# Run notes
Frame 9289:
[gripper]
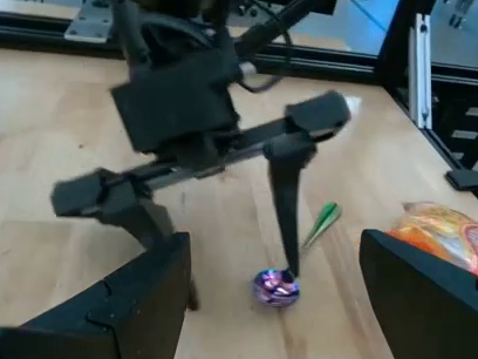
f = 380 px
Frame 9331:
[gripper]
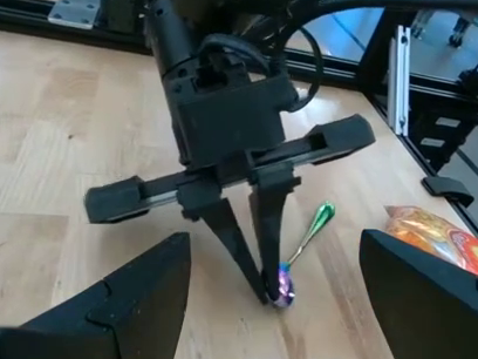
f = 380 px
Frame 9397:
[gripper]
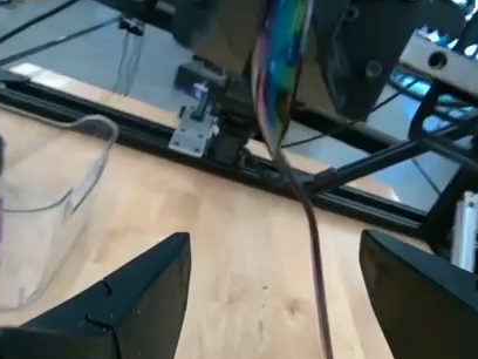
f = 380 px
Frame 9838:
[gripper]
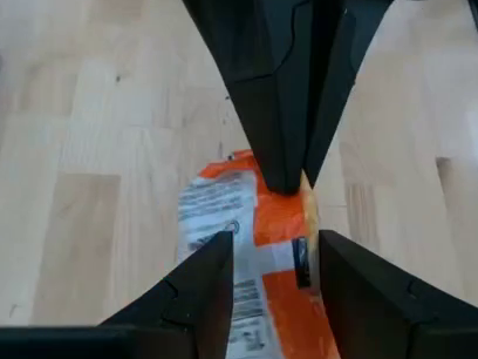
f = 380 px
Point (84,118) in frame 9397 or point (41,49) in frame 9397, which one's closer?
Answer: point (84,118) in frame 9397
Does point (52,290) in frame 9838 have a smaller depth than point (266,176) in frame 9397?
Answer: yes
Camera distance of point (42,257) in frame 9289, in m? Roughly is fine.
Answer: around 0.25 m
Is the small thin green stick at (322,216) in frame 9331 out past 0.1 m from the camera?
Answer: yes
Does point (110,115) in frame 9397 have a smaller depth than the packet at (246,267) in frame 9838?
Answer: no
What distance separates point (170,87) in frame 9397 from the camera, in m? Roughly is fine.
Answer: around 3.20 m
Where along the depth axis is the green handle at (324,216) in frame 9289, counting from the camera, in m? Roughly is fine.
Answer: around 0.32 m
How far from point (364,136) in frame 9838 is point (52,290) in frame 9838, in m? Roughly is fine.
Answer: around 0.28 m
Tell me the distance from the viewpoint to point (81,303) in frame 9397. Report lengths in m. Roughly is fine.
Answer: around 0.07 m
